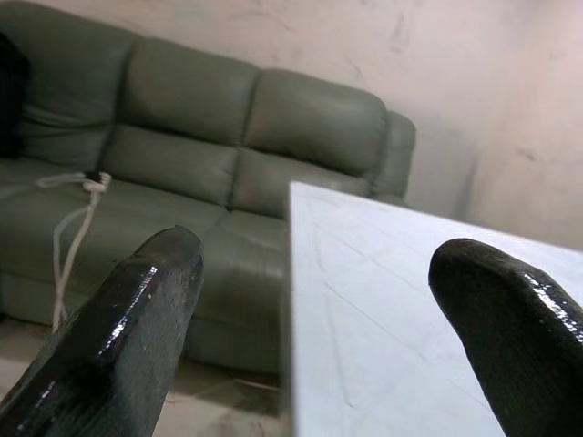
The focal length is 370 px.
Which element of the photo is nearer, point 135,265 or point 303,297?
point 135,265

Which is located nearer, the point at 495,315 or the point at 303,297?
the point at 495,315

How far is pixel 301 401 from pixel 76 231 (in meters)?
0.829

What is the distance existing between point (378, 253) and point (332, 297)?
16.0 cm

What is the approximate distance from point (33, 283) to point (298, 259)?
0.816 meters

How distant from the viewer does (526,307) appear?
68mm

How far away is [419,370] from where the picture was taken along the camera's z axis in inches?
11.01

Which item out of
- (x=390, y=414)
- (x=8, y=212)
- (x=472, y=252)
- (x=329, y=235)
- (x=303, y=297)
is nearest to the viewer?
(x=472, y=252)

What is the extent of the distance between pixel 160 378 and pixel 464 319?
2.70 inches

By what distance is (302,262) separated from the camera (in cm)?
40.0

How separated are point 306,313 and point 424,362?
10.0cm

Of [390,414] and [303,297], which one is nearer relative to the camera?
[390,414]

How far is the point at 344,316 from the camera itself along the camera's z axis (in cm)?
32.2

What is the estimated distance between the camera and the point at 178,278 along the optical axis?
79 mm

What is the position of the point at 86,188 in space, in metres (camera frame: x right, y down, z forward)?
(-0.589, -0.079, 1.030)

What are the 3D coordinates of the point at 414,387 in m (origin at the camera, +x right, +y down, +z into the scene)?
(0.083, 0.120, 0.259)

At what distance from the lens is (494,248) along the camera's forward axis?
0.087 meters

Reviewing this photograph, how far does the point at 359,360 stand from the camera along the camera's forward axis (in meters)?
0.271

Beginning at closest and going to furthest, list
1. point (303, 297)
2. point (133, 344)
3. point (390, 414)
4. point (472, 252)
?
point (133, 344) < point (472, 252) < point (390, 414) < point (303, 297)

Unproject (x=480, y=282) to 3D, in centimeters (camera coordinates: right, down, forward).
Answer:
(4.0, 1.4, 8.1)

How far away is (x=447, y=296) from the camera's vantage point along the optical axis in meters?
0.094

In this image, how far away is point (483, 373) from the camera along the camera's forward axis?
8.1 centimetres

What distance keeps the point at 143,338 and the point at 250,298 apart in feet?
2.821
